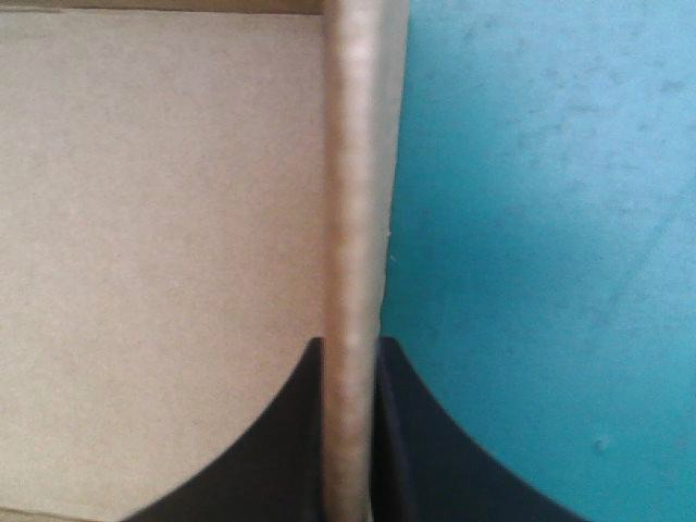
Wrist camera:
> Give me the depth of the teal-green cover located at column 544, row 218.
145 mm or so.
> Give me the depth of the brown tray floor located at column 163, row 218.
161 mm or so.
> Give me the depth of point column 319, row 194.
152 mm or so.
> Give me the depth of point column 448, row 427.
83 mm or so.
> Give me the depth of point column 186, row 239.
162 mm or so.
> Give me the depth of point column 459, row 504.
63 mm or so.
